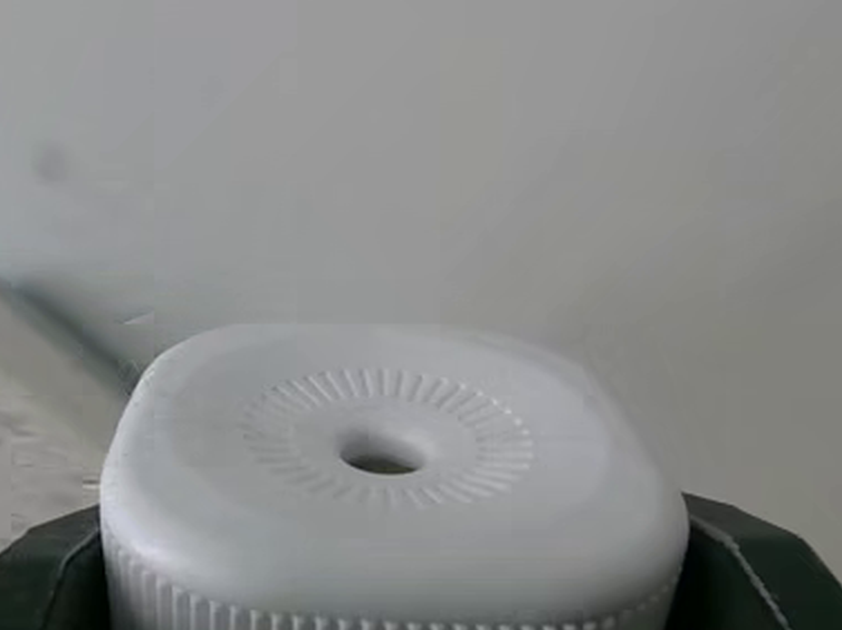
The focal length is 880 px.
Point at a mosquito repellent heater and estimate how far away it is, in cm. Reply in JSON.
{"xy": [391, 588], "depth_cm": 6.8}
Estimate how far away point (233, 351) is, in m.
0.104
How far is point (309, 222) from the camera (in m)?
0.218
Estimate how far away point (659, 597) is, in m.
0.074
